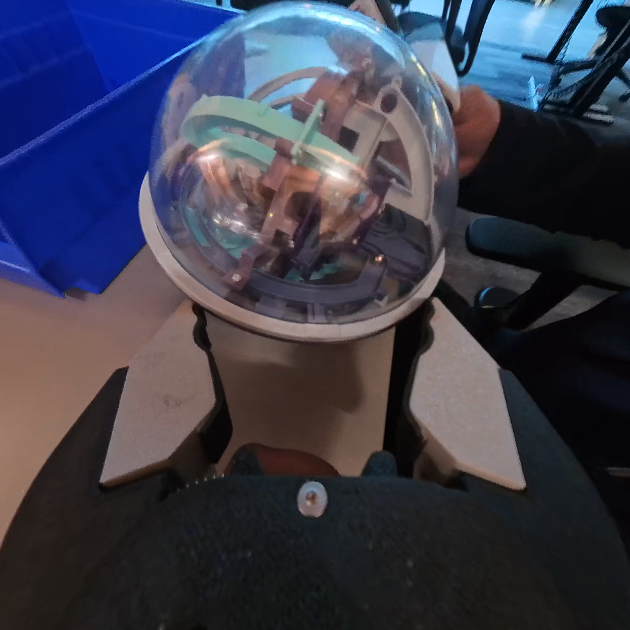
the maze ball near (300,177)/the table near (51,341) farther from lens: the table
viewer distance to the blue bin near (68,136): 0.144 m
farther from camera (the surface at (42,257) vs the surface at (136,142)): the surface at (136,142)
